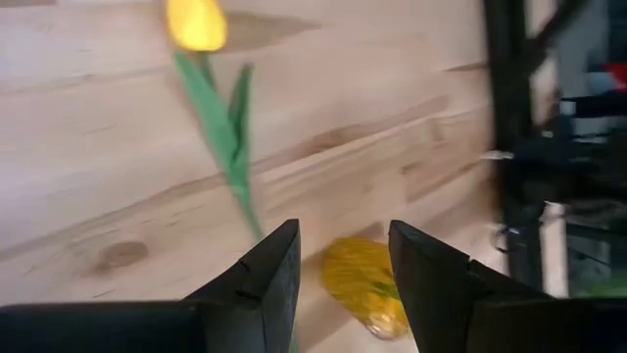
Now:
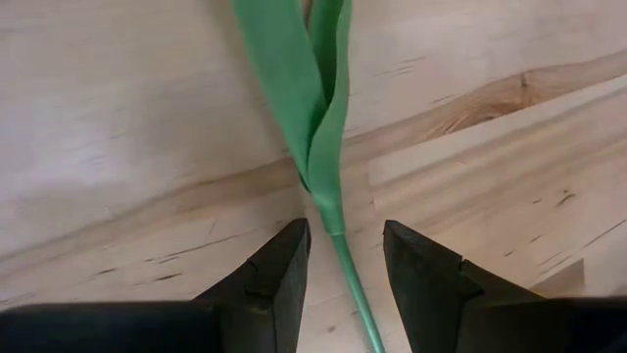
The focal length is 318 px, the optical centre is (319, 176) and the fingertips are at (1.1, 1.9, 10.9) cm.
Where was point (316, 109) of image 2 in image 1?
[234, 152]
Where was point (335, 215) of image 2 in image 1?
[245, 196]
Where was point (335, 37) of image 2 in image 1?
[242, 116]
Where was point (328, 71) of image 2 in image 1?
[240, 137]
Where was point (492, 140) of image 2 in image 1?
[321, 161]
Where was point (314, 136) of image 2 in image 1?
[234, 163]
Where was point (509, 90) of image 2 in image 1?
[328, 137]
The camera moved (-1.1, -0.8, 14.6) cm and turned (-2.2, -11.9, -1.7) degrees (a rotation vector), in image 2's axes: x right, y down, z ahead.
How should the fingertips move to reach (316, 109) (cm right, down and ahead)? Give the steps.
Same point in image 1: (234, 152)
Lens distortion: small
With the camera's turn undone = (234, 152) rotated by (2.2, 11.9, 1.7) degrees = (303, 139)
Shift in y = 139 - 109 = 30 px
Pixels from centre = 139 - 176 = -37 px
Depth = (focal length × move down - pixels from centre × move ahead) / shift = (318 × (-0.8) - (-37) × 14.6) / 30 = (-254.4 - (-540.2)) / 30 = 285.8 / 30 = 9.5 cm
Right of the camera = (x - centre x) × depth / focal length = (316 - 319) × 9.5 / 318 = -0.1 cm
Down from the camera = (y - centre y) × depth / focal length = (109 - 176) × 9.5 / 318 = -2.0 cm
Offset = (right, down, depth) - fingertips = (-0.1, -2.0, 9.5) - (1.1, 1.9, 10.9) = (-1.2, -3.9, -1.4) cm
If I closed now, would that point be between the fingertips? no
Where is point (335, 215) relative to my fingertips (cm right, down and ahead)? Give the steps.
Same point in image 1: (245, 196)
Lens distortion: small
With the camera's turn undone = (245, 196) rotated by (2.2, 11.9, 1.7) degrees = (312, 182)
Shift in y = 182 - 215 = -33 px
Pixels from centre = 182 - 176 = 6 px
Depth = (focal length × move down - pixels from centre × move ahead) / shift = (318 × (-0.8) - 6 × 14.6) / (-33) = (-254.4 - 87.6) / (-33) = -342 / (-33) = 10.4 cm
Right of the camera = (x - centre x) × depth / focal length = (335 - 319) × 10.4 / 318 = 0.5 cm
Down from the camera = (y - centre y) × depth / focal length = (215 - 176) × 10.4 / 318 = 1.3 cm
Offset = (right, down, depth) - fingertips = (0.5, 1.3, 10.4) - (1.1, 1.9, 10.9) = (-0.6, -0.6, -0.5) cm
If I closed now, would that point be between the fingertips? yes
